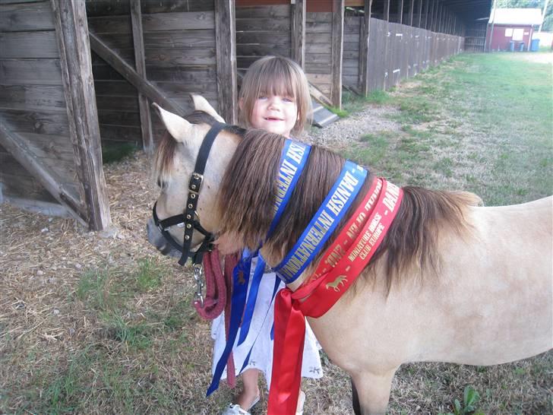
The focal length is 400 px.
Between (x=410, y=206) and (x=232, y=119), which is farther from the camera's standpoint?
(x=232, y=119)

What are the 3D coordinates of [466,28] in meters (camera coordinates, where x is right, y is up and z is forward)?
(24.55, 23.08, 51.34)

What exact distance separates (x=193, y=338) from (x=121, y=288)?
0.77 metres

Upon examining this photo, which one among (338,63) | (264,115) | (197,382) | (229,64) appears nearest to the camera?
(264,115)

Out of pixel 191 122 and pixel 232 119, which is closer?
pixel 191 122

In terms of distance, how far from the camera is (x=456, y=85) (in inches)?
584

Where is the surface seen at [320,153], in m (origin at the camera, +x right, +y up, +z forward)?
(0.15, 0.18, 1.37)

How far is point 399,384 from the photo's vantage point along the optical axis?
2418 mm

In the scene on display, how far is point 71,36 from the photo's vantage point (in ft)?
10.6

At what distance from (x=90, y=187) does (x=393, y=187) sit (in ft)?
9.91

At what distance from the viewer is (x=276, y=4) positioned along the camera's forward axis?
7.30 m

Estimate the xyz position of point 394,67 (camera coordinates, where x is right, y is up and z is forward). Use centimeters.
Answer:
(408, 484, 1373)

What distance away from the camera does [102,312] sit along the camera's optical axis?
2.77m

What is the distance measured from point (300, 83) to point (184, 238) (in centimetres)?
105

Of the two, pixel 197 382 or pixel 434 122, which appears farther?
pixel 434 122

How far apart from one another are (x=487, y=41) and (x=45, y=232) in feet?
194

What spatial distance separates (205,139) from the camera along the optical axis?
1.35 metres

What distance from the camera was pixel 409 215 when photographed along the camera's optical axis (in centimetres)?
145

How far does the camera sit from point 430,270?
1460 millimetres

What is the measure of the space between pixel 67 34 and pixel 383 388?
136 inches

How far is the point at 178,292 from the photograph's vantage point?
3076 millimetres

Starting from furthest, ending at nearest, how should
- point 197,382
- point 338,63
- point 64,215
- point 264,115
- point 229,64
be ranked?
point 338,63, point 229,64, point 64,215, point 197,382, point 264,115

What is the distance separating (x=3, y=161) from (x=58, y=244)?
130 cm
